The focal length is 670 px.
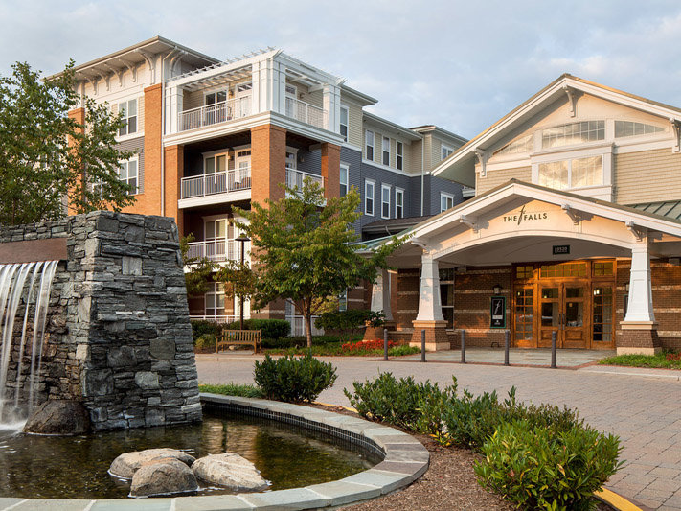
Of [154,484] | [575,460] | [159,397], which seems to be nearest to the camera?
[575,460]

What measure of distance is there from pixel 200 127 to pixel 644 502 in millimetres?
28763

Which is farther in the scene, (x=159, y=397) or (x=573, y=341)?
(x=573, y=341)

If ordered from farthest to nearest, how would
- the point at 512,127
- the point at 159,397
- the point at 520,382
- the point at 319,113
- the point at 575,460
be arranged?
the point at 319,113, the point at 512,127, the point at 520,382, the point at 159,397, the point at 575,460

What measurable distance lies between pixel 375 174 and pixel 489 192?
689 inches

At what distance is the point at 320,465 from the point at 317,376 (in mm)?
3032

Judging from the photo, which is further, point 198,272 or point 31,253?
point 198,272

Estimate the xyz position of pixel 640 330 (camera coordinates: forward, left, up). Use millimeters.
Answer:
(19740, -8790, -2192)

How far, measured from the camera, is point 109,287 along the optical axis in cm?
950

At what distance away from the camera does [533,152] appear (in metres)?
25.3

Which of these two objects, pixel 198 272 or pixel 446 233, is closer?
pixel 446 233

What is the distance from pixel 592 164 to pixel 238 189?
51.2 ft

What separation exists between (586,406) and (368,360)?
10230 mm

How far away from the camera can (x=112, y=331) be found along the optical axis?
947cm

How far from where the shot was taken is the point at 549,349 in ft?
81.6

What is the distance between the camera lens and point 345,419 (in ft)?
28.5

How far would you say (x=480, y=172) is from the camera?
26918 mm

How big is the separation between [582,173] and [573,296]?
456 cm

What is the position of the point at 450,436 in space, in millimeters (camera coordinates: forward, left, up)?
(7218, -1186, -1951)

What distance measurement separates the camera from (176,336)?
1013 cm

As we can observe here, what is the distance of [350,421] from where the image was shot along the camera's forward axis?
8582 mm

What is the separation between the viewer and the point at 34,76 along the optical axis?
2198 centimetres

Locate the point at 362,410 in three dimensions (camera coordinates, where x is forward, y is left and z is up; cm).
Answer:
(881, -29, -205)
